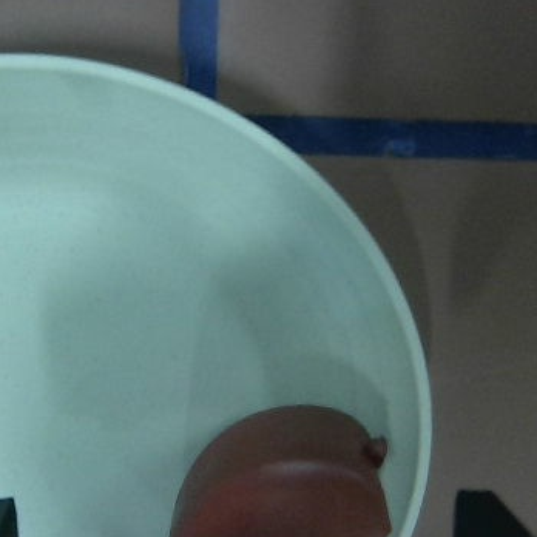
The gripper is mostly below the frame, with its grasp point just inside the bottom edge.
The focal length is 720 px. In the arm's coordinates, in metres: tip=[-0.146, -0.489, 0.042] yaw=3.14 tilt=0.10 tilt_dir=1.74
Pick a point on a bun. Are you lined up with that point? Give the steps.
Bun: at (283, 516)
Where the gripper would land: (225, 481)
Offset right in the picture ≈ 0.013 m
Offset up in the picture ≈ -0.006 m
Picture right, in the arm's axes = (cos(yaw), sin(yaw)) = (cos(3.14), sin(3.14)) = (-1.000, 0.002)
Picture up, in the arm's axes = (-sin(yaw), cos(yaw)) = (-0.002, -1.000)
Move = offset right × picture right + offset up × picture up = 0.013 × (-1.000, 0.002) + (-0.006) × (-0.002, -1.000) = (-0.013, 0.006) m
Goal = tip + move = (-0.146, -0.489) + (-0.013, 0.006) = (-0.159, -0.483) m
Length of the move = √((-0.013)² + 0.006²) = 0.014 m
Lined up (within 0.02 m)? 0.014 < 0.02, so yes
